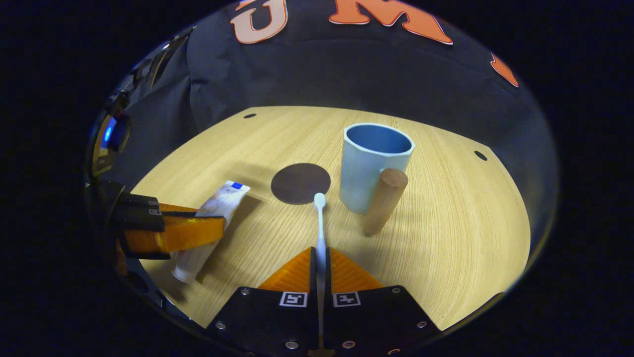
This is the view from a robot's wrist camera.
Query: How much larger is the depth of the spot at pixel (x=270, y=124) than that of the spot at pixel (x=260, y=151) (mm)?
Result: 104
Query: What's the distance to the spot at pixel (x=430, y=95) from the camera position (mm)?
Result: 287
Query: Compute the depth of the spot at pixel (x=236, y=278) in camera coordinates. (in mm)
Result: 113
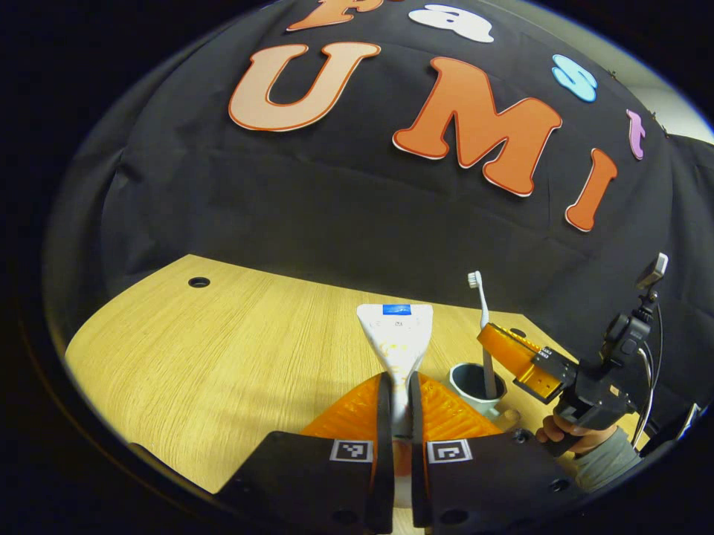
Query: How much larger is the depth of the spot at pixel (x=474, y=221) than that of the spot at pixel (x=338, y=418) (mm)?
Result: 449
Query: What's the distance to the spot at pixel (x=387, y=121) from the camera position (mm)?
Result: 417
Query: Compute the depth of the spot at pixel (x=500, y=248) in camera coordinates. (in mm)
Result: 558
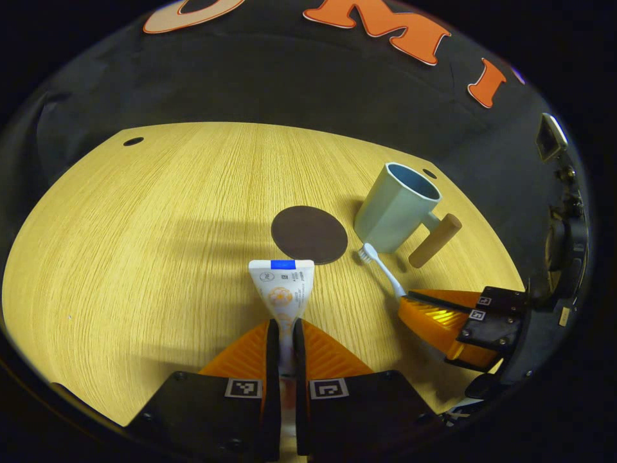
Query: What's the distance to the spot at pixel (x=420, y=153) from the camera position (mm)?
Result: 574
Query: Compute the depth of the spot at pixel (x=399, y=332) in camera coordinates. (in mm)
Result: 184
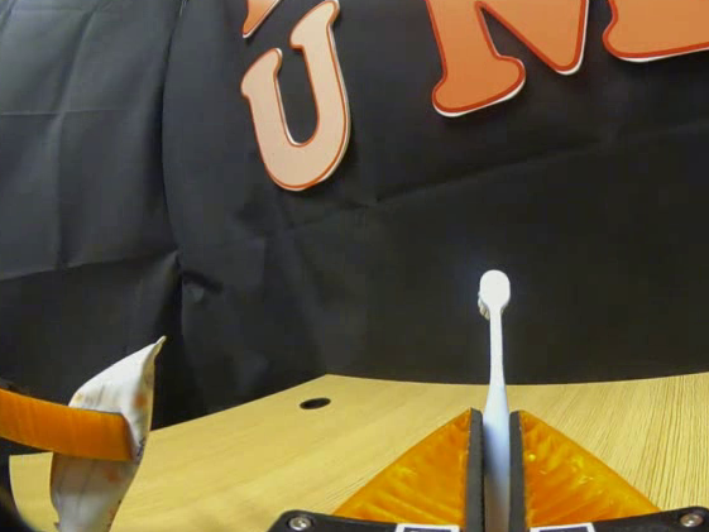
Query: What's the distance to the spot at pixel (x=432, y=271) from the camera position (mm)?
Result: 514
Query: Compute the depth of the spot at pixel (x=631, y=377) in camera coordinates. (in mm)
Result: 372
